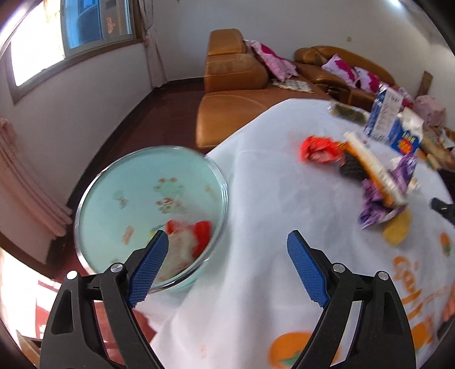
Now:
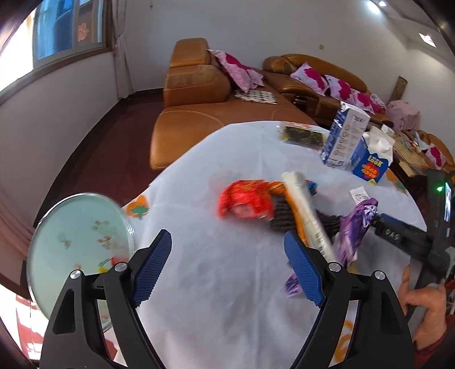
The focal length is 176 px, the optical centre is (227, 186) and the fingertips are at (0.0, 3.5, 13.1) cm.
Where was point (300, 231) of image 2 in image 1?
[366, 171]
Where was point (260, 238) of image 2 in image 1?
[334, 180]
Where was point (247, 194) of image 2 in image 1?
[324, 142]
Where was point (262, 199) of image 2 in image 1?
[335, 147]
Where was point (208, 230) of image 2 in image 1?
[296, 169]
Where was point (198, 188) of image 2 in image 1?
[279, 140]
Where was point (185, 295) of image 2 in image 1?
[289, 217]
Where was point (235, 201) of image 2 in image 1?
[316, 147]
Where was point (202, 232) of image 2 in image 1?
[292, 170]
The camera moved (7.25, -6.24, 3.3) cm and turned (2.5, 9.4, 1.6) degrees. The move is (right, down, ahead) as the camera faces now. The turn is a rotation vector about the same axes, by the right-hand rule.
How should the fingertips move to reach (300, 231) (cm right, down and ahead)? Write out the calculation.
Same point in image 1: (366, 171)
Lens distortion: too large to triangulate
Depth by eye ≈ 16.4 cm
Right of the camera ≈ 7.4 cm
Down from the camera ≈ 4.6 cm
From the fingertips = (right, down, depth) − fingertips = (7.4, 4.6, 16.4) − (0.0, 3.5, 13.1) = (7.4, 1.1, 3.3) cm
Between the fingers? no
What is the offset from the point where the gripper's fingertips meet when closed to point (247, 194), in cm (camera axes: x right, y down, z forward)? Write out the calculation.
Same point in image 1: (324, 142)
Lens distortion: too large to triangulate
Depth by eye ≈ 19.3 cm
Right of the camera = (x − centre x) × depth / focal length = (247 − 227) × 19.3 / 176 = 2.2 cm
Down from the camera = (y − centre y) × depth / focal length = (194 − 186) × 19.3 / 176 = 0.9 cm
From the fingertips = (right, down, depth) − fingertips = (2.2, 0.9, 19.3) − (0.0, 3.5, 13.1) = (2.2, -2.6, 6.2) cm
Between the fingers? no
